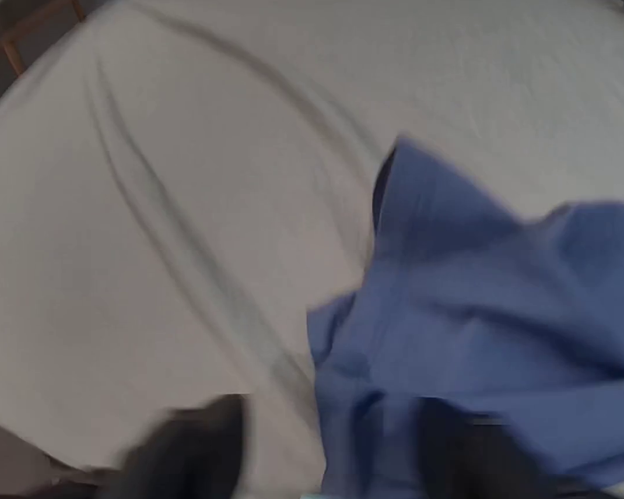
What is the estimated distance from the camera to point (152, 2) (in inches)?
25.51

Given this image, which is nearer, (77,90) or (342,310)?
(342,310)

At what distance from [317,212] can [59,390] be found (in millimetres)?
225

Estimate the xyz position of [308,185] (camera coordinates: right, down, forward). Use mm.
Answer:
(-3, -46, 236)

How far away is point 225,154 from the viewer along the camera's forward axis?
26.5 centimetres

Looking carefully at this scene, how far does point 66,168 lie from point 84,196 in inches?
2.95

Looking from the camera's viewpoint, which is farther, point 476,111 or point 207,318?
point 476,111

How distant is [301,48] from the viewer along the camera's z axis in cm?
35.3

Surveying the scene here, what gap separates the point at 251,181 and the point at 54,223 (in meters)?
0.20

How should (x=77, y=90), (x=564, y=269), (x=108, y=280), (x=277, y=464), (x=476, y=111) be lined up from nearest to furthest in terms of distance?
(x=277, y=464) → (x=564, y=269) → (x=108, y=280) → (x=476, y=111) → (x=77, y=90)

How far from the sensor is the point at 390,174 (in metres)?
0.22

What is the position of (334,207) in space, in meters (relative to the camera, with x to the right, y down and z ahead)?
(0.015, -0.028, 0.223)

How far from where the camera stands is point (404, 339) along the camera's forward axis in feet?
0.55

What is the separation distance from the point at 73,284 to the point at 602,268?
0.40m

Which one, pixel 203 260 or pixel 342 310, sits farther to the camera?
pixel 203 260

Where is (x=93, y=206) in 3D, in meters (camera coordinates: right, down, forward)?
(-0.199, -0.039, 0.259)

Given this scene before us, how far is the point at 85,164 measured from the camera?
0.966 feet

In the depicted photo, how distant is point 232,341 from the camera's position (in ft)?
0.60

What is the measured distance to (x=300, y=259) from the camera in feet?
0.68

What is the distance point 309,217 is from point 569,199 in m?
0.20

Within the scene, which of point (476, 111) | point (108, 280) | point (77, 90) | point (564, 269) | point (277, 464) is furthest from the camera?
point (77, 90)

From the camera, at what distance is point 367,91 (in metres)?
0.29

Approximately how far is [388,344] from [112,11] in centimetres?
113.6
